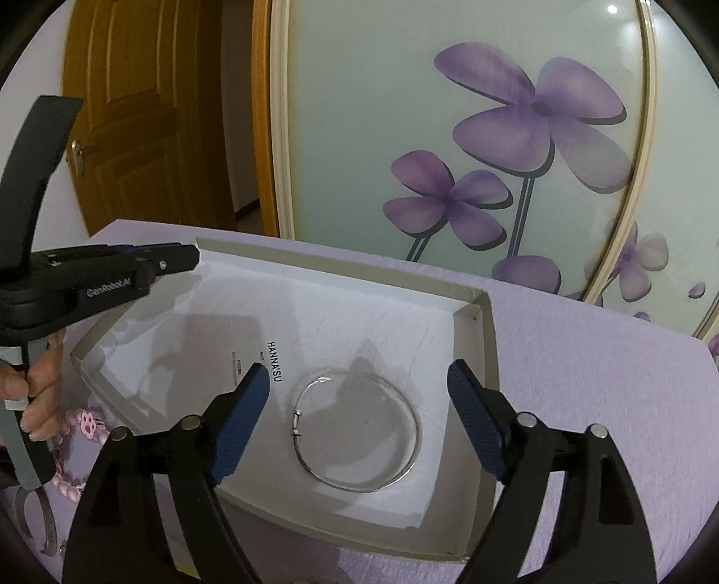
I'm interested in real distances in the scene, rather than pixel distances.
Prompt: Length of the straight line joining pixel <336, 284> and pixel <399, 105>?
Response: Straight line: 16.7 inches.

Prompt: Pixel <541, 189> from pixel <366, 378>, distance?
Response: Somewhere around 21.2 inches.

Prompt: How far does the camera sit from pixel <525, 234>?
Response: Roughly 20.7 inches.

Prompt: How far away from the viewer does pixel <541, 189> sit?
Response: Approximately 17.9 inches.

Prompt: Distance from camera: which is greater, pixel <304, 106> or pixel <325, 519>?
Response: Pixel <304, 106> is further.

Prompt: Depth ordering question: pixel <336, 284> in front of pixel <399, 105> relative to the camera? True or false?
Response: True

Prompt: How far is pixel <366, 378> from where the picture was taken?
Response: Pixel <366, 378> sits about 6.8 inches away.

